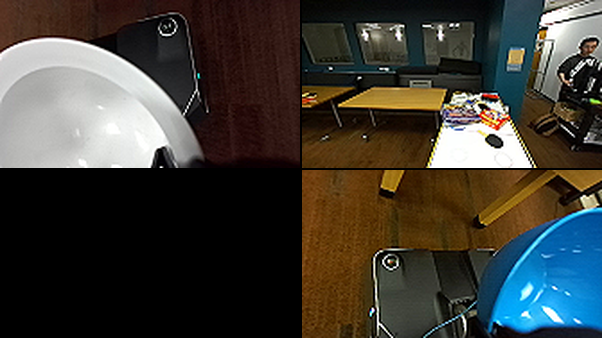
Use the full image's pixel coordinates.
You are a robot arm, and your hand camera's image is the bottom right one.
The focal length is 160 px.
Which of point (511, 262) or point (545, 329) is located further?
point (511, 262)

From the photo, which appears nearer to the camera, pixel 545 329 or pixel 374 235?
pixel 545 329

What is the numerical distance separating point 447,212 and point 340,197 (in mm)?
627

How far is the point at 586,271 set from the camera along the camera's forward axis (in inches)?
6.77

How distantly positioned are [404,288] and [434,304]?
0.392 ft

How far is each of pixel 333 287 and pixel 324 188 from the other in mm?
484

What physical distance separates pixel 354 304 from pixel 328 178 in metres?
0.64

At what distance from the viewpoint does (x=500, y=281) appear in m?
0.13

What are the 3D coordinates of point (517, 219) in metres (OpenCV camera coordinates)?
(0.632, -0.338, 1.572)

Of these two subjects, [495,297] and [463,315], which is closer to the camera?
[495,297]

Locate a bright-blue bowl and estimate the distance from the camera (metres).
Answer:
(542, 278), 0.185 metres

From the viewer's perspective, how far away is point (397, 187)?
3.246 ft

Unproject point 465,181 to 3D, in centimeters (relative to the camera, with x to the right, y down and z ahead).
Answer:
(11.4, -61.2, 137.1)

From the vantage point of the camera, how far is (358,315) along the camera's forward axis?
2.307 feet

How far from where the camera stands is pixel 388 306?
51.7 centimetres

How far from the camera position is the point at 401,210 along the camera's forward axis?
96.4cm

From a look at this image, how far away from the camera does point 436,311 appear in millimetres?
559

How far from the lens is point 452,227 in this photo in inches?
44.65
